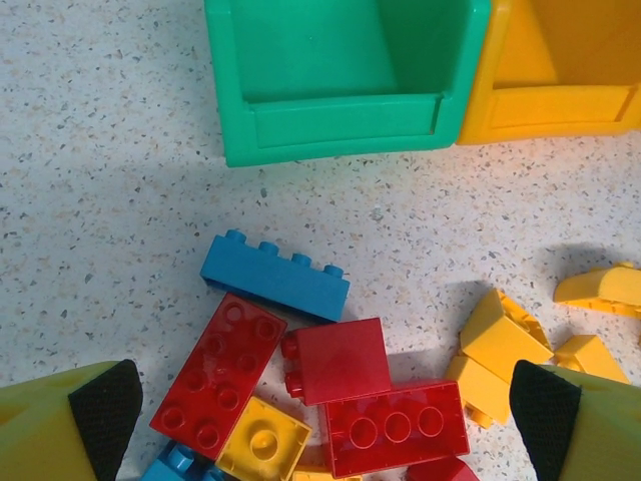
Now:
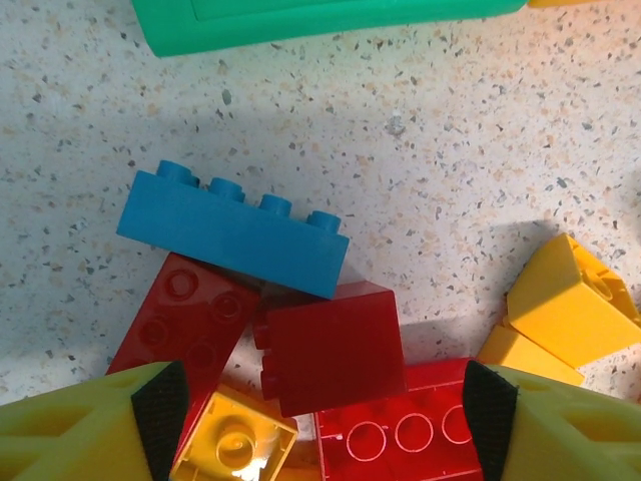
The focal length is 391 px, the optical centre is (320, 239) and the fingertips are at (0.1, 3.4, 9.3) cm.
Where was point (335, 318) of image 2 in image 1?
[341, 335]
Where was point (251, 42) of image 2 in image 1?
[286, 160]
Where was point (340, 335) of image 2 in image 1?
[344, 346]
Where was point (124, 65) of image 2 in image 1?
[197, 170]
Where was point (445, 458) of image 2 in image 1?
[420, 447]
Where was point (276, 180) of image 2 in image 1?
[296, 249]
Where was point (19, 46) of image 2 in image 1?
[130, 157]
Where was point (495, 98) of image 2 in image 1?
[442, 198]
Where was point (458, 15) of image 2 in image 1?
[414, 148]
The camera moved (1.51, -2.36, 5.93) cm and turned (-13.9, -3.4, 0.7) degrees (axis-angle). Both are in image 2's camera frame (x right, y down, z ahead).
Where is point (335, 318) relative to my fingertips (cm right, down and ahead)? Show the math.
Match in image 1: (341, 335)
Lens distortion: small
Corrected for the turn = (341, 335) rotated by (13.9, 3.4, -0.7) degrees = (364, 238)
Parallax in y = 238 - 318 = -80 px
Pixels from centre = 238 - 239 = -1 px
Depth = (focal length * move down - pixels from centre * move ahead) / parallax = (391 * (-2.36) - (-1) * 5.93) / (-80) = (-922.76 - (-5.93)) / (-80) = -916.83 / (-80) = 11.5 cm
Right of the camera = (x - centre x) * depth / focal length = (335 - 320) * 11.5 / 391 = 0.4 cm
Down from the camera = (y - centre y) * depth / focal length = (318 - 239) * 11.5 / 391 = 2.3 cm
From the fingertips = (right, down, depth) - fingertips = (0.4, 2.3, 11.5) - (0.1, 3.4, 9.3) = (0.3, -1.1, 2.2) cm
Would the fingertips close on that exact spot? no
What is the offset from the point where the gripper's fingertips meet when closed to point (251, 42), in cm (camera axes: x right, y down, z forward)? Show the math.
Match in image 1: (286, 160)
Lens distortion: small
Corrected for the turn = (286, 160) rotated by (13.9, 3.4, -0.7) degrees = (306, 55)
Parallax in x = 306 - 251 = 55 px
Pixels from centre = 306 - 320 = -14 px
Depth = (focal length * move right - pixels from centre * move ahead) / parallax = (391 * 1.51 - (-14) * 5.93) / 55 = (590.41 - (-83.02)) / 55 = 673.43 / 55 = 12.2 cm
Right of the camera = (x - centre x) * depth / focal length = (251 - 320) * 12.2 / 391 = -2.2 cm
Down from the camera = (y - centre y) * depth / focal length = (42 - 239) * 12.2 / 391 = -6.1 cm
From the fingertips = (right, down, depth) - fingertips = (-2.2, -6.1, 12.2) - (0.1, 3.4, 9.3) = (-2.3, -9.5, 2.9) cm
Would the fingertips close on that exact spot? no
